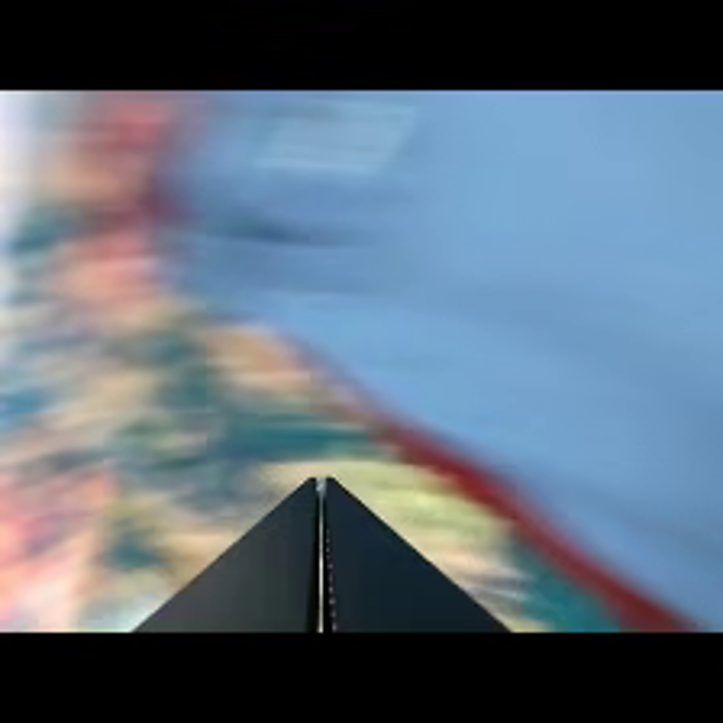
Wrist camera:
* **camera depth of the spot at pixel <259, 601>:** 128 millimeters
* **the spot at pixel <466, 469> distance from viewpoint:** 379 millimeters
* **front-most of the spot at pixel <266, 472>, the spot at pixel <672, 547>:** the spot at pixel <672, 547>
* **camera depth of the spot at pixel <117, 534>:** 502 millimeters
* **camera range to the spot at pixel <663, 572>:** 339 millimeters
